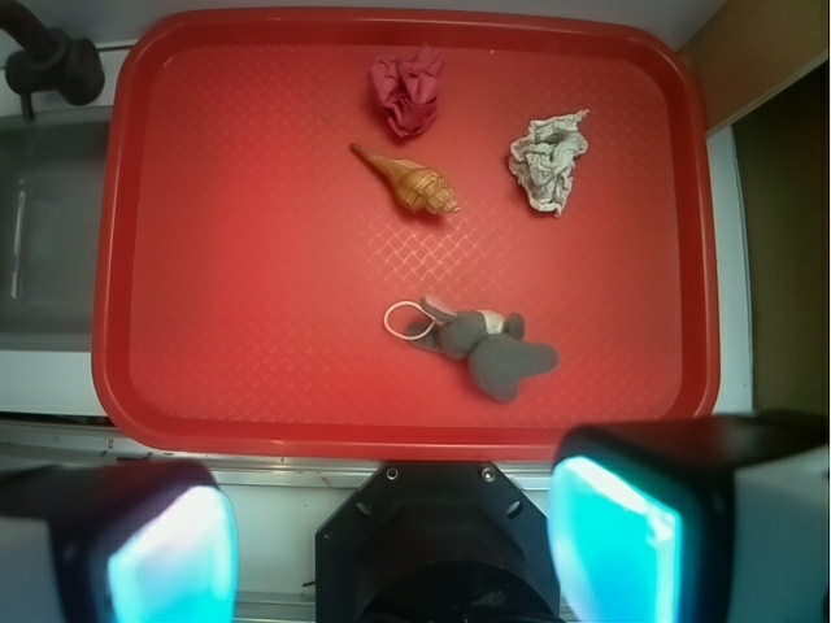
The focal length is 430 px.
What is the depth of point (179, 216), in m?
0.278
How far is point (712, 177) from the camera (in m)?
0.292
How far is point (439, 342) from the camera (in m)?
0.271
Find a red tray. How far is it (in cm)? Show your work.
Location: (117, 364)
Edges: (99, 227), (713, 243)
Span in the image = √((713 − 99)² + (243 − 227)²) = 614 px
True span ≈ 40.2 cm
Distance from the camera = focal length × true span / span in the image = 430 × 40.2 / 614 = 28.2 cm
